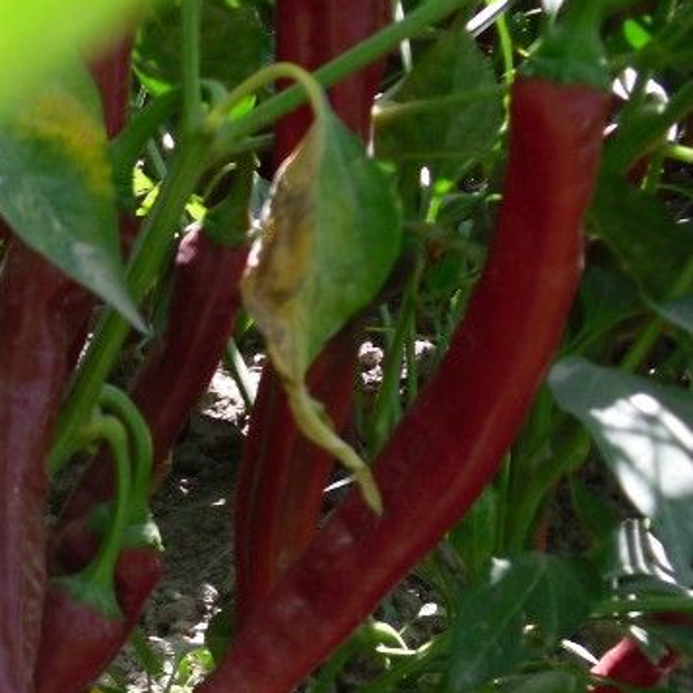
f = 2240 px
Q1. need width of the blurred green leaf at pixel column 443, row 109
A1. 0.03 m or so.

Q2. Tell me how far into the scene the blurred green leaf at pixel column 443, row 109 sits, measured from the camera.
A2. 0.55 m from the camera.

